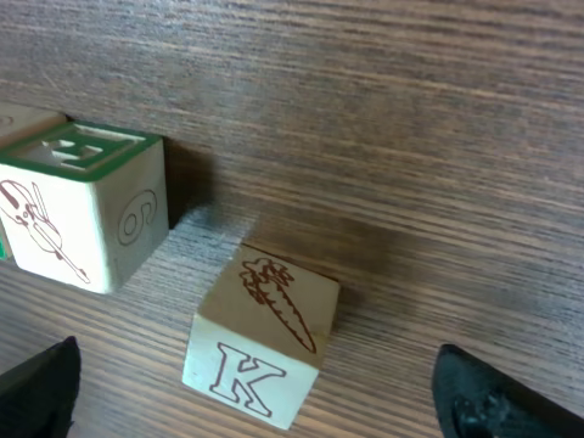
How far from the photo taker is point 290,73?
3.28 inches

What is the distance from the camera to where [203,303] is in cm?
8.9

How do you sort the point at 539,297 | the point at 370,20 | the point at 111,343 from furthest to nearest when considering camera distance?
the point at 111,343
the point at 539,297
the point at 370,20

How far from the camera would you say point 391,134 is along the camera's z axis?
0.279ft

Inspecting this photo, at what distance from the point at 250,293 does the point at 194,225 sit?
0.028 m

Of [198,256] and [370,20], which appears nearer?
[370,20]

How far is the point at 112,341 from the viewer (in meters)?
0.150

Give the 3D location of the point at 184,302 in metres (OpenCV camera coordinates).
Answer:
(-0.036, 0.027, 0.128)

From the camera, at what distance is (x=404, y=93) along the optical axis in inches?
3.16

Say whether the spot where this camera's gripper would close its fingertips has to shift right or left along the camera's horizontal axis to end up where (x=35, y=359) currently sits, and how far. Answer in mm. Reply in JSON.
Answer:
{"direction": "left", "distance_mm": 43}

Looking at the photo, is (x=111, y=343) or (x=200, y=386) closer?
(x=200, y=386)

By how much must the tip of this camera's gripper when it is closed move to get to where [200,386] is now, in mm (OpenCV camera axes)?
(-15, 8, 4)

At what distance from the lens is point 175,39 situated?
0.085m

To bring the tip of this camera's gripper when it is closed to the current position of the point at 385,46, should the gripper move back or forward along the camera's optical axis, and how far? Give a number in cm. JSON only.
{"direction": "back", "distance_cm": 1.7}

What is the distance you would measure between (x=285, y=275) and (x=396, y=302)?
3.0 cm

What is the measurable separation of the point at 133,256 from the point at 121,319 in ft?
0.197

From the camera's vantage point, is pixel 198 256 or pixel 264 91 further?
pixel 198 256

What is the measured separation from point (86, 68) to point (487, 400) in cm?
11.4

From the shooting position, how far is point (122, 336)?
5.77 inches

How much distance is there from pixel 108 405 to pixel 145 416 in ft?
0.065

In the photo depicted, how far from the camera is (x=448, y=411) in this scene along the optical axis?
9.1 centimetres

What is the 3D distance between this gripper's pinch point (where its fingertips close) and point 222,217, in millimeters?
39

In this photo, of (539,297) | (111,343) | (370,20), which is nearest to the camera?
(370,20)

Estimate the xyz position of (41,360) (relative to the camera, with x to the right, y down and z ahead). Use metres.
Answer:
(-0.051, 0.029, 0.076)

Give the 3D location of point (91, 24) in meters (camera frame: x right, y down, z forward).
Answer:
(-0.047, -0.045, 0.088)

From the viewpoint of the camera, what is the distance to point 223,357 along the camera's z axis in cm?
9.0

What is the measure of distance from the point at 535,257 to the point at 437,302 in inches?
0.96
